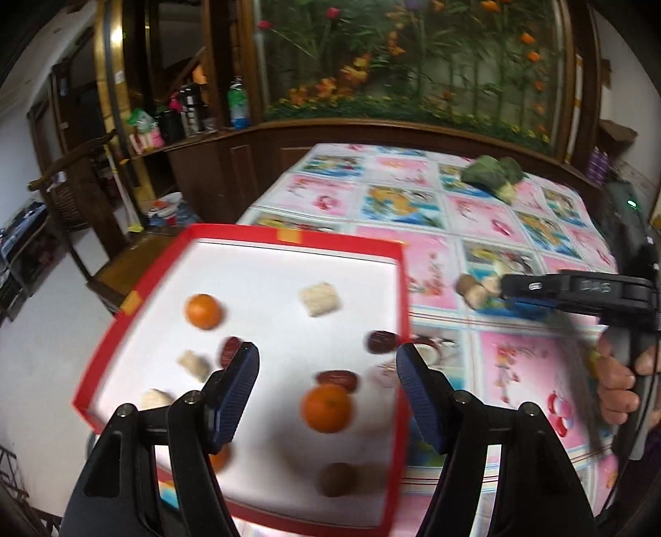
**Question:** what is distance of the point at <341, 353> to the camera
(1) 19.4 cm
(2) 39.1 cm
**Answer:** (1)

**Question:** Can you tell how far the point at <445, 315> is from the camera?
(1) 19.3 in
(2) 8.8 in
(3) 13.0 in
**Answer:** (2)

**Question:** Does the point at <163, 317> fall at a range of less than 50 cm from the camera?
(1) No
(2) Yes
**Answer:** (2)

